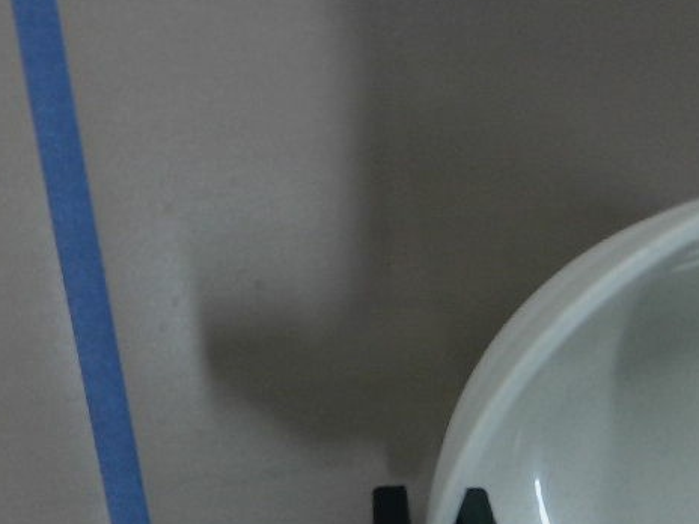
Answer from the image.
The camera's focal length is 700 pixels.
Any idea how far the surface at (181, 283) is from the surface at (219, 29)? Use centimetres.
6
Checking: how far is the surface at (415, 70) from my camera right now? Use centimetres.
17
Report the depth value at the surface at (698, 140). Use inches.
7
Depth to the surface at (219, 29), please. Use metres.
0.17
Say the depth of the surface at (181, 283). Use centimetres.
18
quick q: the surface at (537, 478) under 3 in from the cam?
No
